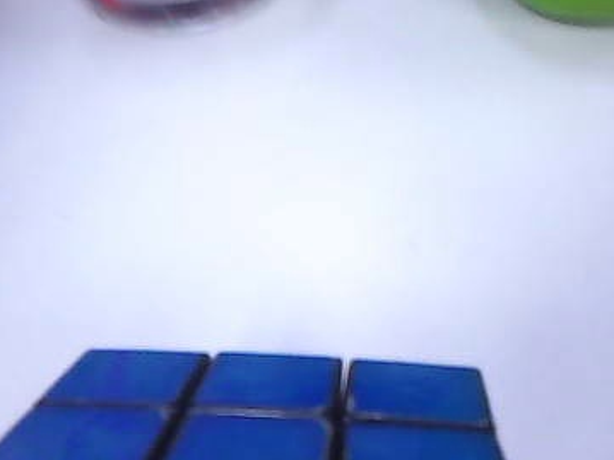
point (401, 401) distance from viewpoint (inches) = 4.0
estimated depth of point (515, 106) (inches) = 8.3
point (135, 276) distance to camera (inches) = 7.4
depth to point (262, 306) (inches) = 7.0
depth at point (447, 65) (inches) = 8.8
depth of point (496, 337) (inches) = 6.6
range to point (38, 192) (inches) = 8.1
